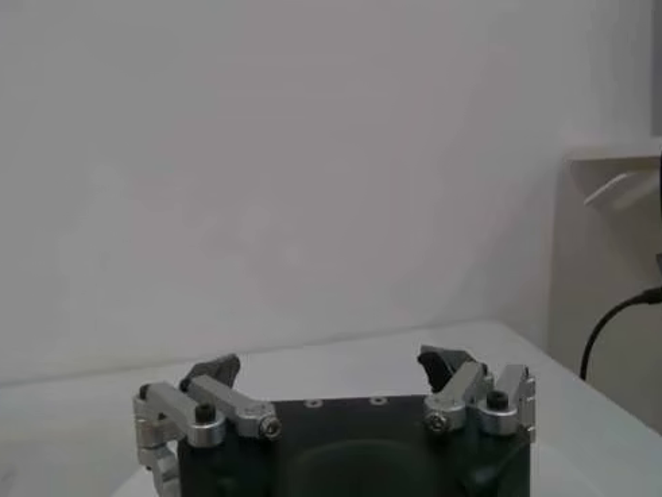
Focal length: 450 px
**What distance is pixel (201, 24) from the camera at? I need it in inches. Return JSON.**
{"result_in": 20.7}

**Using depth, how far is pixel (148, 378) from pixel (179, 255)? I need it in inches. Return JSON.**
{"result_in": 6.5}

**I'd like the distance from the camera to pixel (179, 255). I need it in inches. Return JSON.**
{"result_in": 22.7}

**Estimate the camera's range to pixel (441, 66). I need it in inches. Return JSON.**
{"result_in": 22.2}

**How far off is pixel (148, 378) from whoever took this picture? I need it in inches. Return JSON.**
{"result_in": 22.2}

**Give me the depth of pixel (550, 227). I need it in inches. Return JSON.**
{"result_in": 24.5}

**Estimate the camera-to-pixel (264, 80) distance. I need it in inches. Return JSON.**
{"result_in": 21.5}

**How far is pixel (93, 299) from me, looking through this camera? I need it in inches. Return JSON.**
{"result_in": 22.7}

